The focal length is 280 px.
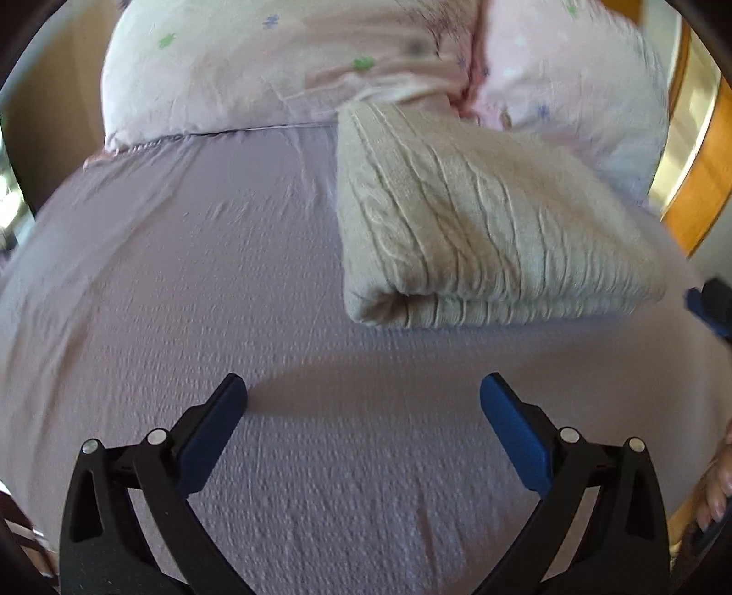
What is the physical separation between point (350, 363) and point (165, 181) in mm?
258

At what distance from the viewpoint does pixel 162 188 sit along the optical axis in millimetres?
206

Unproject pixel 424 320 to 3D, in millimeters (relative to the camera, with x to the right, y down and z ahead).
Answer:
(28, 11, 135)

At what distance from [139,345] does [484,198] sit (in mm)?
196

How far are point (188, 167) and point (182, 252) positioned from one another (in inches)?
5.52

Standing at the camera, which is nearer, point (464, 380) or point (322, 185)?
point (464, 380)

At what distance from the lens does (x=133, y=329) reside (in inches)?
4.84

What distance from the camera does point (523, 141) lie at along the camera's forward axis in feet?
0.604

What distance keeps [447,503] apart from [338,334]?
0.302ft

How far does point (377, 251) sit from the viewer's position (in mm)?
110

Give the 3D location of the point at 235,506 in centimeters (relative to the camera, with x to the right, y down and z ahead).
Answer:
(-5.2, 8.3, 8.0)

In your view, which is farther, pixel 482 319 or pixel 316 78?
pixel 316 78

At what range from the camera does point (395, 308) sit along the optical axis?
0.422ft

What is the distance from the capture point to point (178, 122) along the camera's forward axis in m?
0.239

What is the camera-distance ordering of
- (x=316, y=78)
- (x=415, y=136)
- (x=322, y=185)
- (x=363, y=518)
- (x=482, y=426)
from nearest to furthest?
1. (x=363, y=518)
2. (x=482, y=426)
3. (x=415, y=136)
4. (x=322, y=185)
5. (x=316, y=78)

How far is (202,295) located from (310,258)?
0.220 ft

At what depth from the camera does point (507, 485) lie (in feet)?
0.302

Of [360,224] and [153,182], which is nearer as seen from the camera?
[360,224]

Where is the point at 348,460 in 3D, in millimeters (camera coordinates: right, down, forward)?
(-7, 64, 98)

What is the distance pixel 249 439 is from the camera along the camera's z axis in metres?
0.099

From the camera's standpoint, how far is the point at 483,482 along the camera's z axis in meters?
0.093

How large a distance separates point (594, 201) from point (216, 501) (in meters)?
0.285

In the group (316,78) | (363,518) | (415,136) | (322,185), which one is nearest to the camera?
(363,518)
